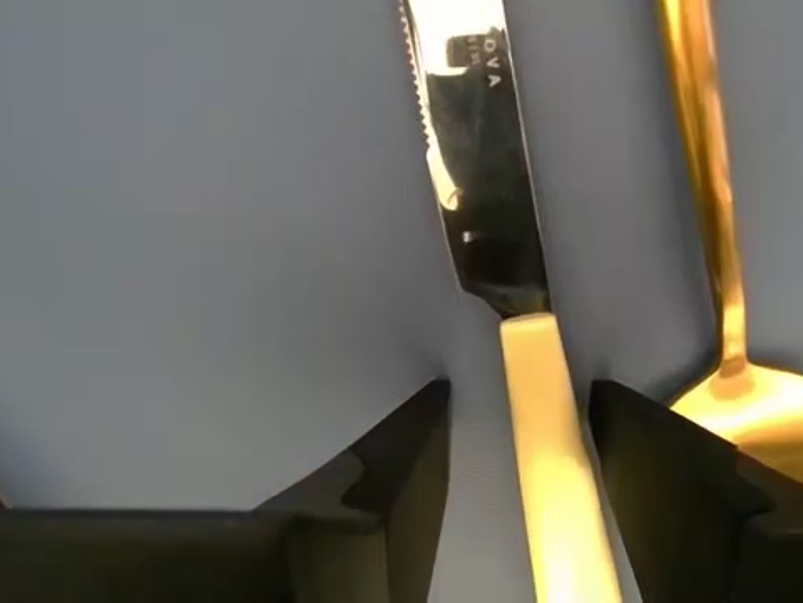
Of the yellow-handled knife at pixel (509, 319) and the gold spoon at pixel (735, 337), how many sit further left in the photo than the gold spoon at pixel (735, 337): one or none?
Answer: one
In a photo editor, should I drag the gold spoon at pixel (735, 337) left or right to bring it horizontally closer to the yellow-handled knife at pixel (509, 319)?
Answer: left
